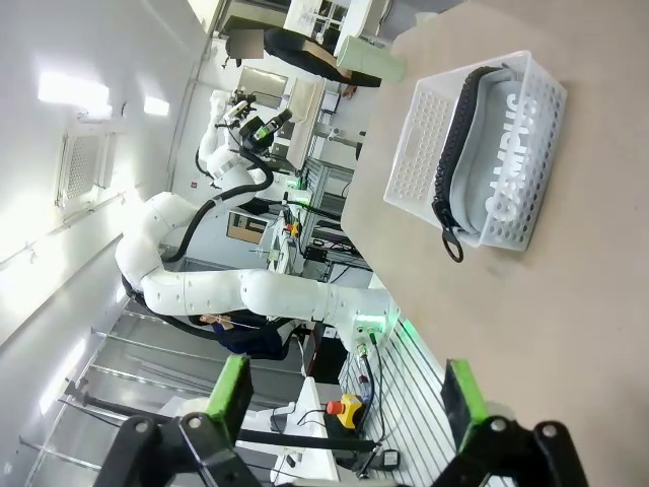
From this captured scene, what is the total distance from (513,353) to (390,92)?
0.753 m

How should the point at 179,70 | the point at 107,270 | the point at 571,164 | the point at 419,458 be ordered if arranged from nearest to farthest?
1. the point at 571,164
2. the point at 419,458
3. the point at 107,270
4. the point at 179,70

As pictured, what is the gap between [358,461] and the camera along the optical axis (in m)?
0.854

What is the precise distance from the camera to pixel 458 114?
366 mm

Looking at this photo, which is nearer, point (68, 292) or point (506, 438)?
point (506, 438)

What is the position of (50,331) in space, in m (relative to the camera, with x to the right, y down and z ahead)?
(-2.195, 0.641, 2.306)

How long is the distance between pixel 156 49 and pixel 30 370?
3.256 meters

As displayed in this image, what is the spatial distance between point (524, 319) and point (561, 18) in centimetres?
37.4

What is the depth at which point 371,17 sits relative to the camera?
1.477 metres

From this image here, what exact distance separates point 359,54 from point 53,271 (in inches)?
103.91

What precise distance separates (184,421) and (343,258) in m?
2.633

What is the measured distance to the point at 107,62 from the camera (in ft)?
7.623

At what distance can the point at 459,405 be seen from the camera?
4.30 inches

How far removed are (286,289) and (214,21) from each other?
4.992 metres

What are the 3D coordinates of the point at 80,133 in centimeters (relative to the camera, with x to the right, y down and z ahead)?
(-183.2, -88.5, 223.0)

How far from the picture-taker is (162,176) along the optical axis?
14.387ft

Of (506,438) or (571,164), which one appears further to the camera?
(571,164)

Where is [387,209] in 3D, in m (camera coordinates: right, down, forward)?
(0.136, -0.089, 0.773)

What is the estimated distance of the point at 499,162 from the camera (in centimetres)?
36.3

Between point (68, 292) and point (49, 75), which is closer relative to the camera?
point (49, 75)

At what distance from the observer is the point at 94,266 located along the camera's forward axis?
2.998 meters

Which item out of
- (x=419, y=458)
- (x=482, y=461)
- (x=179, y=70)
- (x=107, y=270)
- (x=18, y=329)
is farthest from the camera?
(x=179, y=70)

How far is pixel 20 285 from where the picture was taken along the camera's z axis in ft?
6.003
